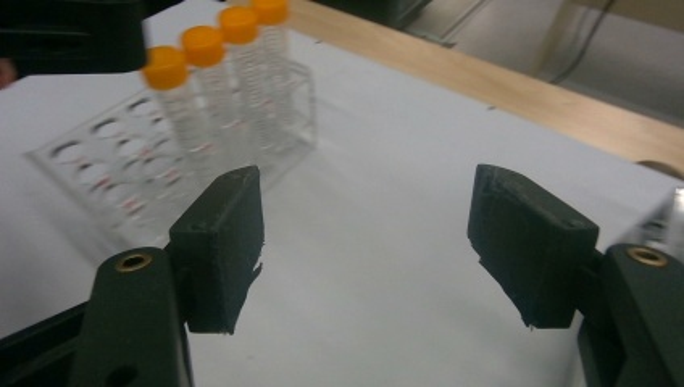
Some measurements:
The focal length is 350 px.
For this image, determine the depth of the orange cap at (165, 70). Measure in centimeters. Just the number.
15.6
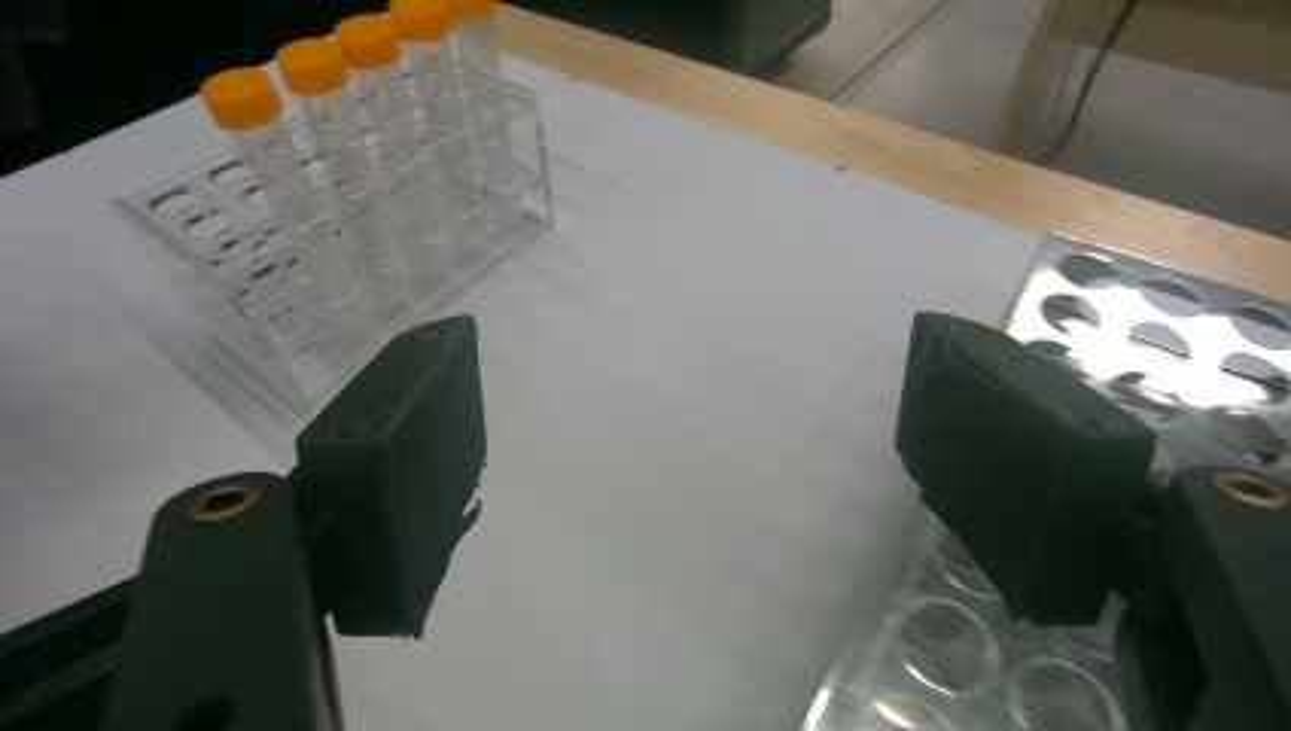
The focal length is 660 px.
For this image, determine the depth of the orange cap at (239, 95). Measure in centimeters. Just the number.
20.1
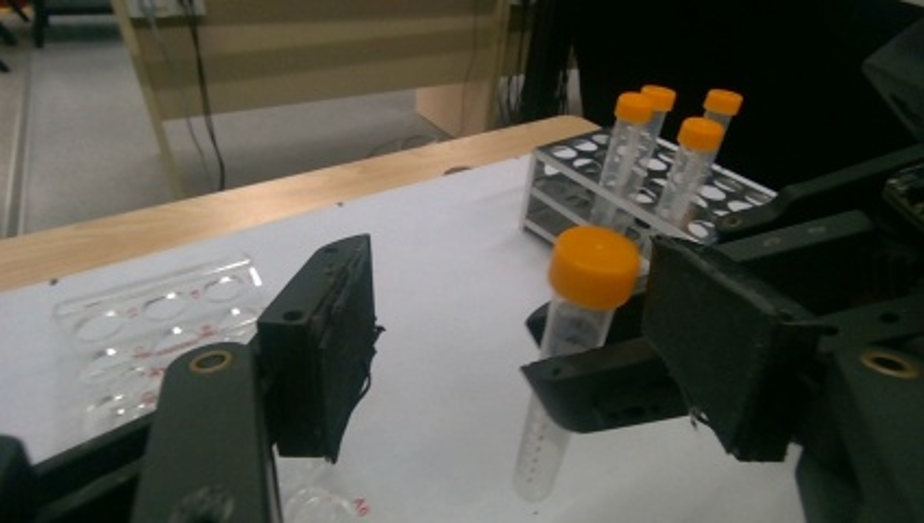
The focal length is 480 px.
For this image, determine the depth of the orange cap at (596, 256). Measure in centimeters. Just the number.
11.5
